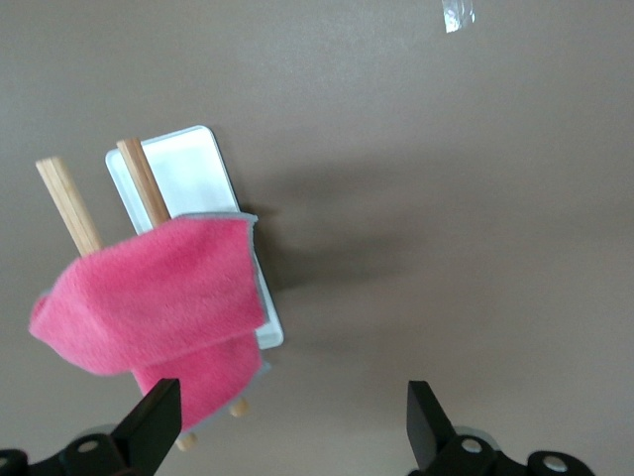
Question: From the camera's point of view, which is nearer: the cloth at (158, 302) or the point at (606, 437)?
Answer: cloth at (158, 302)

